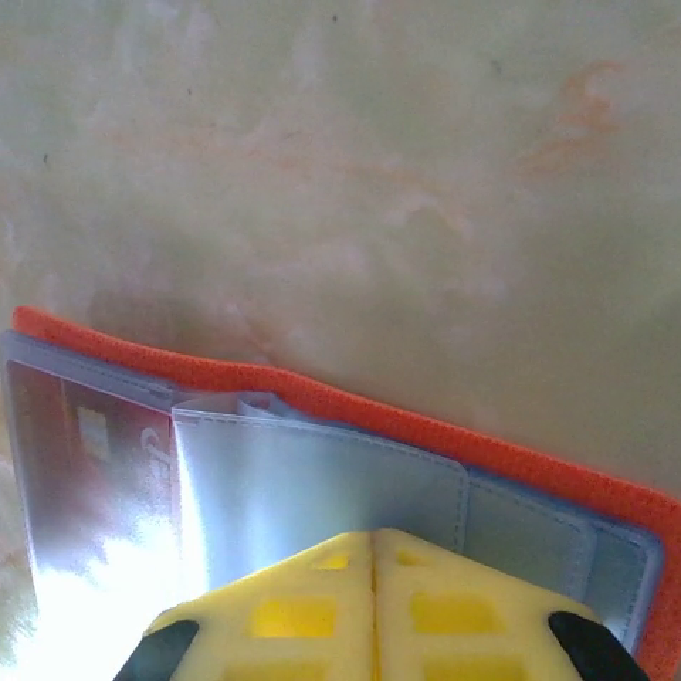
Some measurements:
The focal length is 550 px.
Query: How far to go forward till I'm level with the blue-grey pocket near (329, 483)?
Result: around 7mm
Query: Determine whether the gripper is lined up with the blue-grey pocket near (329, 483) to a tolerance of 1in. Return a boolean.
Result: true
